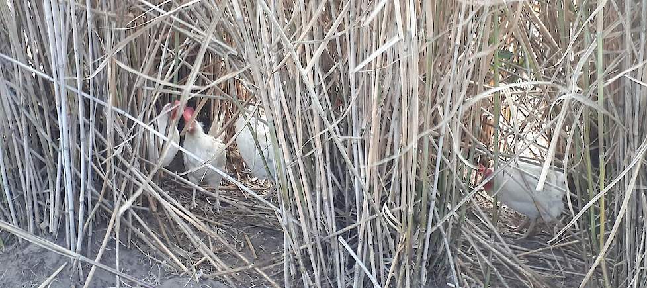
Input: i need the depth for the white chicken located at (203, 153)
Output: 3.53 m.
